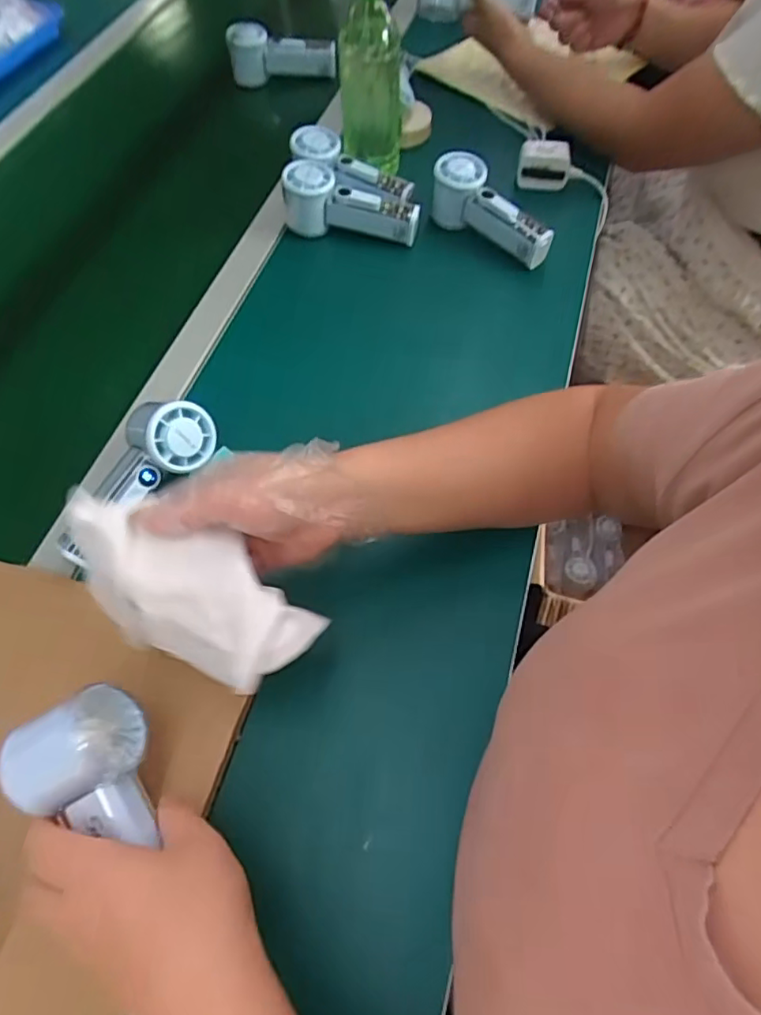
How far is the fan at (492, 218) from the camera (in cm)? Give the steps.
Opposite edges: (433, 179), (553, 236)
Physical size ≈ 15.7 cm
Apparent size = √((553 − 433)² + (236 − 179)²) = 133 px
Focal length ≈ 580 px
Distance = focal length × physical size ÷ apparent size = 580 × 15.7 ÷ 133 = 68.5 cm
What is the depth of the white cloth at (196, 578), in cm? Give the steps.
Opposite edges: (64, 508), (323, 631)
Physical size ≈ 17.0 cm
Apparent size = √((323 − 64)² + (631 − 508)²) = 287 px
Distance = focal length × physical size ÷ apparent size = 580 × 17.0 ÷ 287 = 34.4 cm
